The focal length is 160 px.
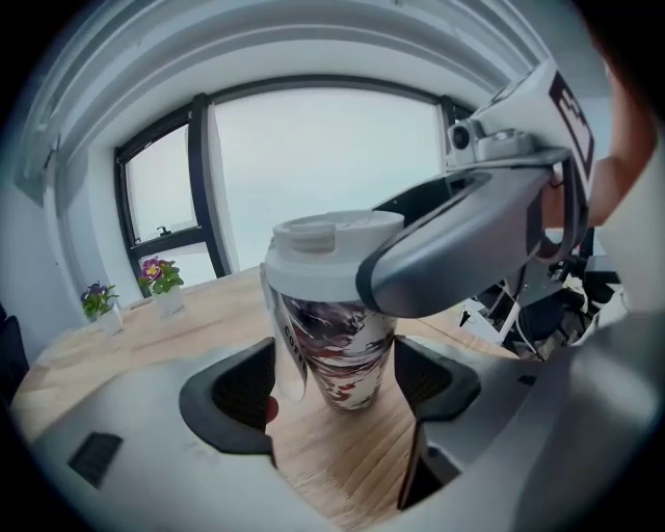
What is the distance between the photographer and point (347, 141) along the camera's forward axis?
82.0cm

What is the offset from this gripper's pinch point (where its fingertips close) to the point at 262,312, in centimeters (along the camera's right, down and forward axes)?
(-16.4, 5.1, 19.8)

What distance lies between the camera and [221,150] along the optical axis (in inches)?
28.10

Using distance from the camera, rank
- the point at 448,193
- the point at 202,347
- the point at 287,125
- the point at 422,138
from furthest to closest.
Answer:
the point at 422,138
the point at 287,125
the point at 202,347
the point at 448,193

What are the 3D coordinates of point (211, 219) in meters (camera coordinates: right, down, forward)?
(-0.740, -0.261, 0.774)

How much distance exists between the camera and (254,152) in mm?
761

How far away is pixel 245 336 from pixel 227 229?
0.92 metres

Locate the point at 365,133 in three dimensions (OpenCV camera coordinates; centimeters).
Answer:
(18.7, -82.0, 81.2)

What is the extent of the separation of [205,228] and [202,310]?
723 mm

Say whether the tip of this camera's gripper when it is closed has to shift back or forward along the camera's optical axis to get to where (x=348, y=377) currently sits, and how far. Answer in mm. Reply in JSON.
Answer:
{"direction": "back", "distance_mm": 24}

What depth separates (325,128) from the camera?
0.77 m

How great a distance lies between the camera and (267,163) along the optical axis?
0.80m

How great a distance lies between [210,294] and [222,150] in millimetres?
917

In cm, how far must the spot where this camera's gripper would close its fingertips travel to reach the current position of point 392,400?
12.2

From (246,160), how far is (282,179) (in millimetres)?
255

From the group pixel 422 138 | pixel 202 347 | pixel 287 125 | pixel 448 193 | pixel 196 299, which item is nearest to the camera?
pixel 448 193

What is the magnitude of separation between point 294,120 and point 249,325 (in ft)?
3.56

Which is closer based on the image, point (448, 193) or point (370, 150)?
point (448, 193)

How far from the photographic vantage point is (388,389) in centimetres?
15.5

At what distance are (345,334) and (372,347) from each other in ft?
0.07

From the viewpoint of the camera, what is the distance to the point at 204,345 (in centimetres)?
21.3

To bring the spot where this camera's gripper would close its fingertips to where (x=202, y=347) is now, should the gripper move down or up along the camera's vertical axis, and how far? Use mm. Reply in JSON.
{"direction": "down", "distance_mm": 96}

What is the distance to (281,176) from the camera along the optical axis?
0.84m

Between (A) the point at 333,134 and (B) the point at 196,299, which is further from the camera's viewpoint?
(A) the point at 333,134

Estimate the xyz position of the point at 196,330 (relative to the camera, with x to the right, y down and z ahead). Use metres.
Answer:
(-0.286, 0.140, 0.245)

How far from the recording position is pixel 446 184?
0.389 feet

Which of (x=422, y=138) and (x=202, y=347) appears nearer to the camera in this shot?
(x=202, y=347)
